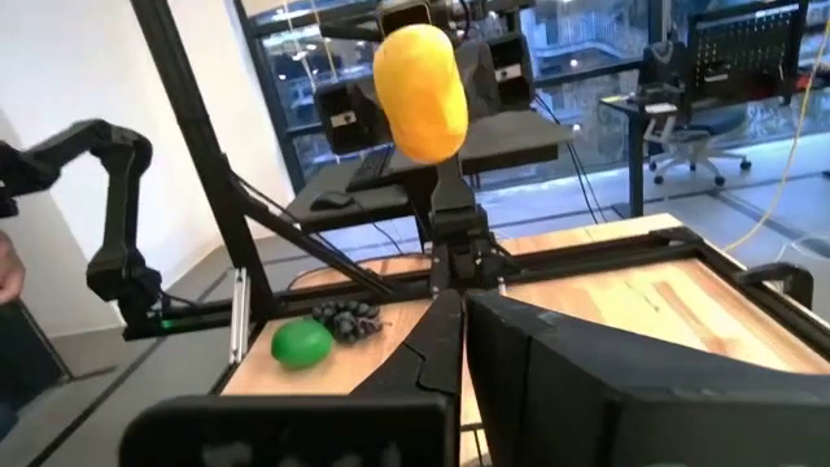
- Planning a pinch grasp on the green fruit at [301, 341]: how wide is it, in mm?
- ~72 mm.
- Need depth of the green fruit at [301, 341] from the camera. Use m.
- ~0.575 m.
